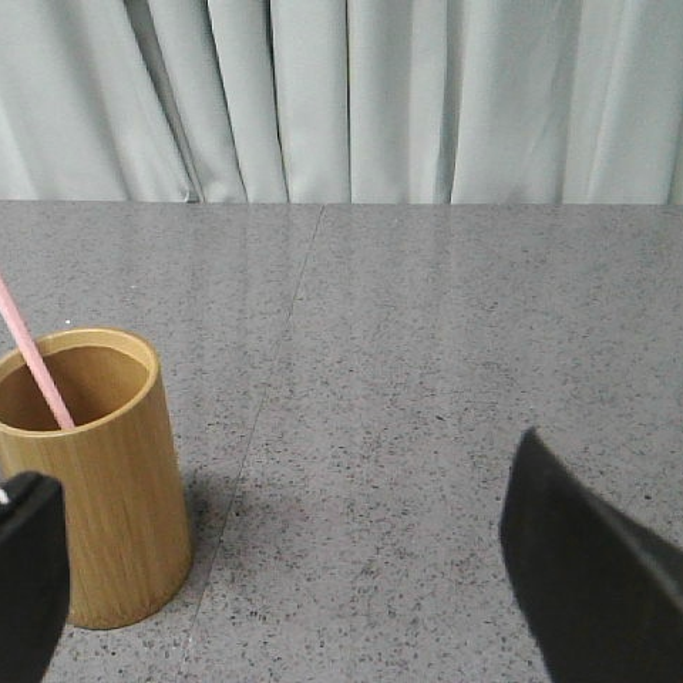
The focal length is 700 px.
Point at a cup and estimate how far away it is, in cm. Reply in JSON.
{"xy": [114, 463], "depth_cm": 30.5}
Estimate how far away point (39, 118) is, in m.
0.801
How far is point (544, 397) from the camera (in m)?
0.482
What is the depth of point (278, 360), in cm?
54.2
